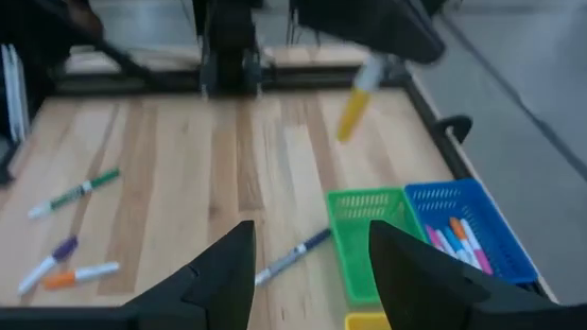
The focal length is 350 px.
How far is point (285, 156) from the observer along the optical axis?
0.583 metres

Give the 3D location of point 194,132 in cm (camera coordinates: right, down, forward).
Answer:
(-17.7, -5.9, 60.8)

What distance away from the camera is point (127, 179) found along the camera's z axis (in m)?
0.524

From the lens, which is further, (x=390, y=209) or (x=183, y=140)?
(x=183, y=140)

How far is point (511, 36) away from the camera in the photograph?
2.790 metres

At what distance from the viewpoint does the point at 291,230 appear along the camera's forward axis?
0.485 meters

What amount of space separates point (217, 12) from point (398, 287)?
22.86 inches

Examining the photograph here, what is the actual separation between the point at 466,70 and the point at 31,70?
2.521 m

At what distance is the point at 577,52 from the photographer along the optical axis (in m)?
2.681

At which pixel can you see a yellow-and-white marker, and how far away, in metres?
[356,105], 0.227 metres

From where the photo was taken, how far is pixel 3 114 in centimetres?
62.6

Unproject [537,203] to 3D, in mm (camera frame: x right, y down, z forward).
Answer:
(1169, 184, 1681)

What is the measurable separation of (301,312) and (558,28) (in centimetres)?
358.4

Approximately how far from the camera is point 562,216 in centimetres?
163.3

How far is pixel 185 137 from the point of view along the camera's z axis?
1.960 ft

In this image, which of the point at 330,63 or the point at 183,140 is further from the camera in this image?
the point at 330,63

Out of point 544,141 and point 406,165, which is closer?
point 406,165

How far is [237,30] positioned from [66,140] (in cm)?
35.1
